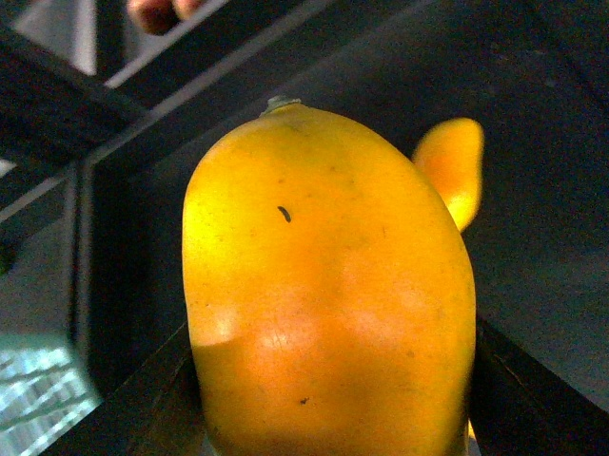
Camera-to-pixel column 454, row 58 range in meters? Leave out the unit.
0.405

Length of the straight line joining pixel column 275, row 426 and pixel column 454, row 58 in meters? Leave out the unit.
0.437

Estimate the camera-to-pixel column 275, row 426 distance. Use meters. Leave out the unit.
0.067

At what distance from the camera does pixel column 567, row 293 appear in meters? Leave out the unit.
0.301

